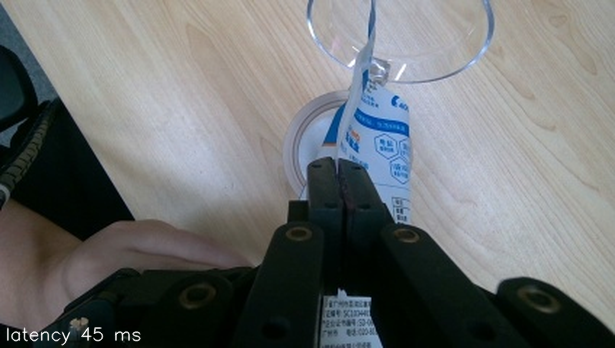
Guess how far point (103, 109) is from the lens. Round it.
Somewhere near 29 centimetres.

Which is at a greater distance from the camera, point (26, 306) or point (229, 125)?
Point (229, 125) is deeper.

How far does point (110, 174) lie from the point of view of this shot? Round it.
Maybe 29 centimetres.

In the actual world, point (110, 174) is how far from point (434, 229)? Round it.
Just about 30 centimetres.

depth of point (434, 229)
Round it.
Somewhere near 28 centimetres.

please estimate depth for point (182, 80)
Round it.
It's about 29 centimetres away.

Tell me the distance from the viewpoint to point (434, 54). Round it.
About 28 centimetres.

